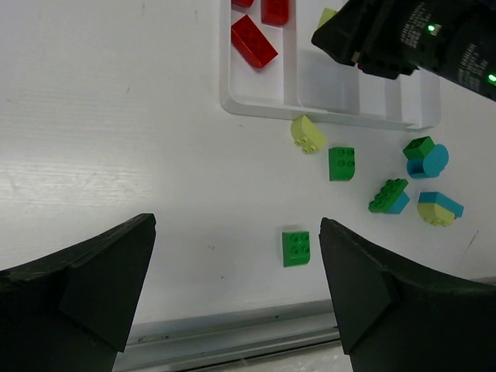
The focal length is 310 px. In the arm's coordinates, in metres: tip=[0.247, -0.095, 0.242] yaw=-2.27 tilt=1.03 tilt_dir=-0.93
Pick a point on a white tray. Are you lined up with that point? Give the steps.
White tray: pixel (302, 83)
Going straight down, the gripper lands at: (174, 221)
Error right in the picture ~ 0.171 m
Error up in the picture ~ 0.197 m
Picture right, in the arm's axes = (cos(yaw), sin(yaw)) = (cos(-2.27), sin(-2.27)) = (-0.644, -0.765)
Picture up, in the arm's axes = (-sin(yaw), cos(yaw)) = (0.765, -0.644)
Move = error right * picture right + error up * picture up = 0.171 * (-0.644, -0.765) + 0.197 * (0.765, -0.644) = (0.041, -0.258) m
Goal = tip + move = (0.247, -0.095) + (0.041, -0.258) = (0.288, -0.353) m
Distance to move = sqrt(0.041**2 + (-0.258)**2) = 0.261 m
Lined up (within 0.02 m)? 0.261 >= 0.02, so no
